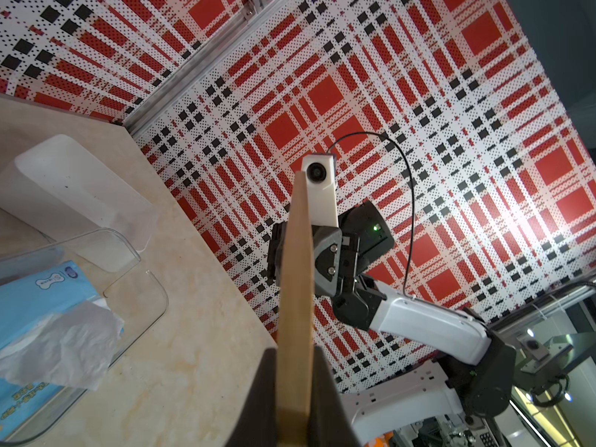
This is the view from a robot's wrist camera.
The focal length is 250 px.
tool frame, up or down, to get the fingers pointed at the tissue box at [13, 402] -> down
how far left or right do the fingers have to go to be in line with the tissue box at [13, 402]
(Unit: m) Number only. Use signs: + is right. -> -0.209
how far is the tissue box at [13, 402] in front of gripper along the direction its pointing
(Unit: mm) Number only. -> 49
